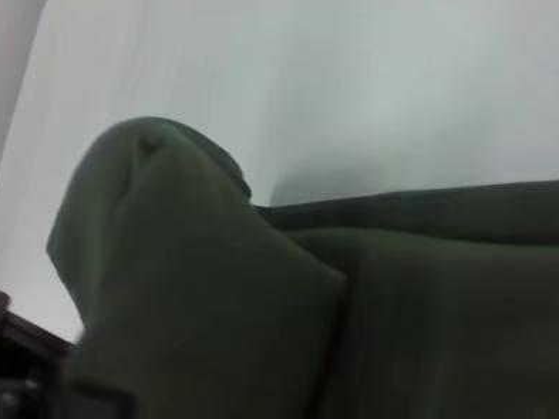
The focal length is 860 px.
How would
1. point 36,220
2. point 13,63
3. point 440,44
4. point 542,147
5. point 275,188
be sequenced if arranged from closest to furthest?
point 542,147 → point 440,44 → point 275,188 → point 36,220 → point 13,63

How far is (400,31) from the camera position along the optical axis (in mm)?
408

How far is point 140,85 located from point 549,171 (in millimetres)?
393

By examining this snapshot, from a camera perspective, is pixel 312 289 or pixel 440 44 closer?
pixel 312 289

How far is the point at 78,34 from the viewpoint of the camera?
78.3 centimetres

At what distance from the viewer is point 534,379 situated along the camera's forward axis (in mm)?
268

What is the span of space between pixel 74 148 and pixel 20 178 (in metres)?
0.118

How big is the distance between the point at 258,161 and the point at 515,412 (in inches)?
9.70

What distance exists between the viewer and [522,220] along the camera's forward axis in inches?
12.34

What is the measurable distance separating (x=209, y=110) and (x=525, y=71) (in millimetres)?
249

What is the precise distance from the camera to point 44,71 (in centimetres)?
83.5

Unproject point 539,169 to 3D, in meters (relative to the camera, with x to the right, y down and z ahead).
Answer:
(0.096, -0.015, 0.318)

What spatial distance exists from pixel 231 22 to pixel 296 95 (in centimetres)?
11.2

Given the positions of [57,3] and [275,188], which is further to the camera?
[57,3]

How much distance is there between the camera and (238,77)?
1.722ft

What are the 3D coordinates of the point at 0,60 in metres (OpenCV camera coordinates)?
(-0.293, -0.157, 0.921)

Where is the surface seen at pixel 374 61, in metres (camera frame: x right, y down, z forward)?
(0.046, -0.072, 0.418)

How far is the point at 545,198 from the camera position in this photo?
12.14 inches

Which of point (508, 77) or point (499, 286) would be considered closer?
point (499, 286)

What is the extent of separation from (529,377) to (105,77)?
1.681 feet

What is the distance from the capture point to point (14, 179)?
82.2 cm

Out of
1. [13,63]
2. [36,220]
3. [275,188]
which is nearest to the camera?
[275,188]

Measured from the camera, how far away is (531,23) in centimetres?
34.3
